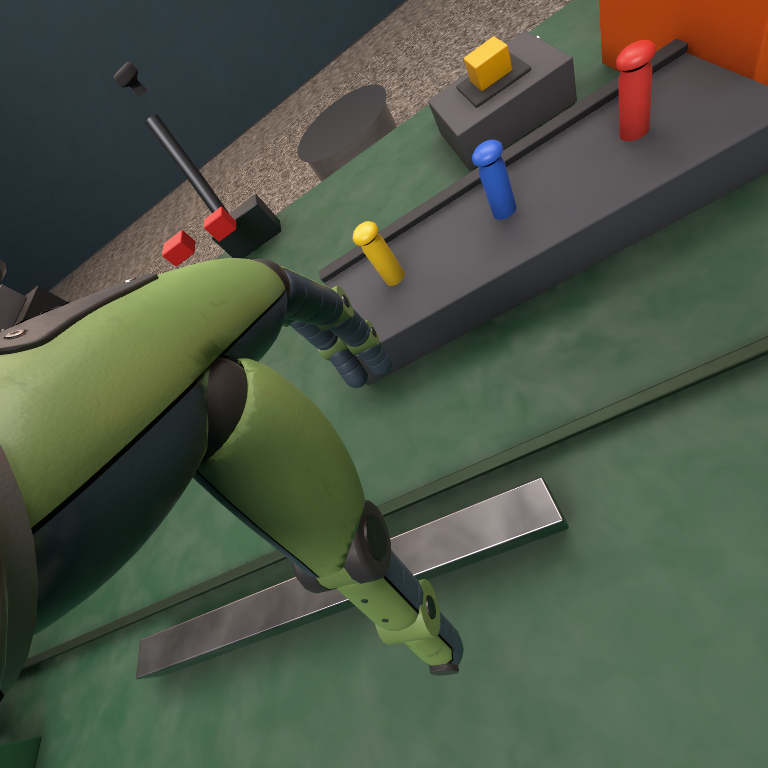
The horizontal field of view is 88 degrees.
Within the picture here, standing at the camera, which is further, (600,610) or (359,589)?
(600,610)

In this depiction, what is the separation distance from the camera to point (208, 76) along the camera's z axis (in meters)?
3.45

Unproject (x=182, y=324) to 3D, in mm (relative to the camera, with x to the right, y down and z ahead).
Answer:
(-38, -11, 74)

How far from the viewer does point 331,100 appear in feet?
10.28

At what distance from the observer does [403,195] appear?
54.8 cm

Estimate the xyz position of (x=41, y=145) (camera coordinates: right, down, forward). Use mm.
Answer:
(-3092, -2153, 3556)

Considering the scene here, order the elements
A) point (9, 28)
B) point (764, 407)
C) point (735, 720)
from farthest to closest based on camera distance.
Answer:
point (9, 28)
point (764, 407)
point (735, 720)

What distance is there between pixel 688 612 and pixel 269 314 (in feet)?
0.93

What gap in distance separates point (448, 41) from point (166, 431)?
3.47m

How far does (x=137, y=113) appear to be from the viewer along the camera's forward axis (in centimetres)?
353.5

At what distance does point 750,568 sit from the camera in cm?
22.3

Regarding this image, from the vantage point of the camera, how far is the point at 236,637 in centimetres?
32.6

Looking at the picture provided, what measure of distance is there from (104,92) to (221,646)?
183.60 inches

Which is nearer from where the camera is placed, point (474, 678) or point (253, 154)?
point (474, 678)

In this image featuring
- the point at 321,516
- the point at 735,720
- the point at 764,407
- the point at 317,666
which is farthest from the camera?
the point at 317,666

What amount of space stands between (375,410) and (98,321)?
0.34 meters

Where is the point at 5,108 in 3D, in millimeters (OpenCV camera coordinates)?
(-3180, -2315, 3310)

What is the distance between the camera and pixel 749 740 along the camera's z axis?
19.7 cm

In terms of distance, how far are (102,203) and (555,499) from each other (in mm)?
5180

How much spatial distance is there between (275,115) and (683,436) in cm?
433.5

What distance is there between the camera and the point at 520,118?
1.525 feet

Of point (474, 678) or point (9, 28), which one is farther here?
point (9, 28)

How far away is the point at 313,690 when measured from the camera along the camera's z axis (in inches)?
12.09
